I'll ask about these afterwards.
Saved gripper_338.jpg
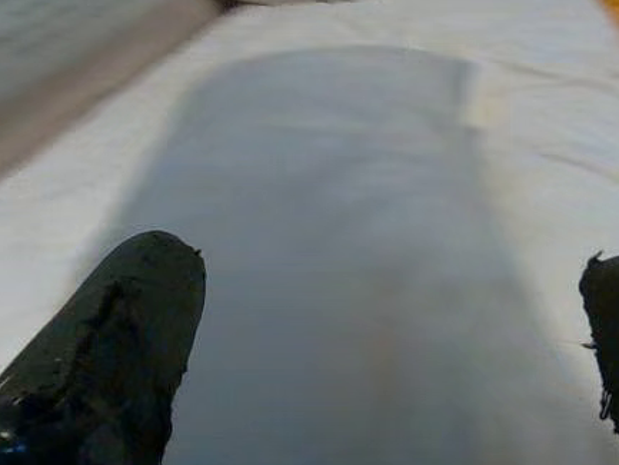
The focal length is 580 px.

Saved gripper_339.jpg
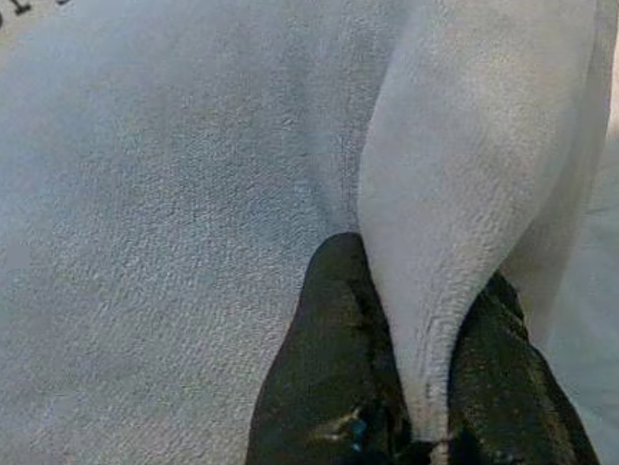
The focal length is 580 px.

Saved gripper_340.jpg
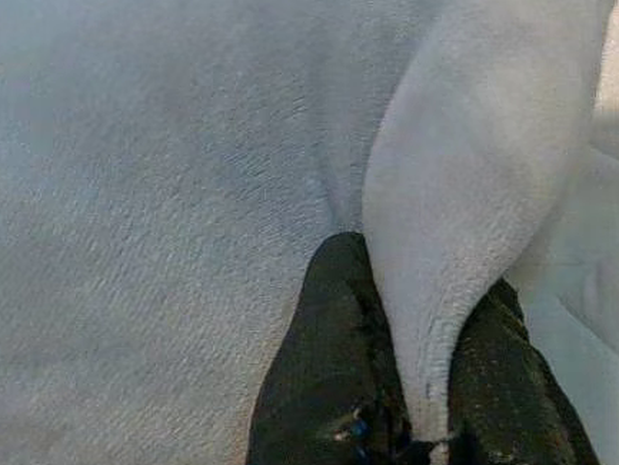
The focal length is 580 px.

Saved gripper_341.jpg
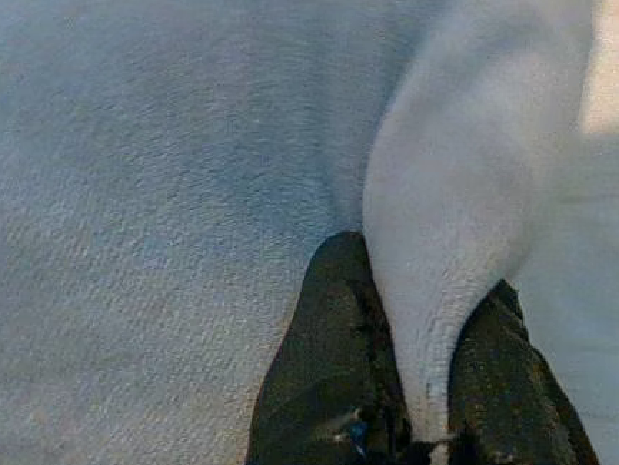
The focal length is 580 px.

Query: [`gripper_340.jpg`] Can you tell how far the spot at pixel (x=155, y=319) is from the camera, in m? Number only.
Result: 0.089
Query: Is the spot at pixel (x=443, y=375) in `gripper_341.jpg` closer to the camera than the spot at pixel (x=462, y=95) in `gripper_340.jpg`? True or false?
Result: True.
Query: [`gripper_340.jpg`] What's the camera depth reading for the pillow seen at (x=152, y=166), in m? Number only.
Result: 0.097
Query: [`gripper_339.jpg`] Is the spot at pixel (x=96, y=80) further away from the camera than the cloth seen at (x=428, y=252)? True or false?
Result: True.
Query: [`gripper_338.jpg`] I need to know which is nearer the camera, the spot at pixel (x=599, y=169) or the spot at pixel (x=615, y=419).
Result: spot at pixel (x=615, y=419)
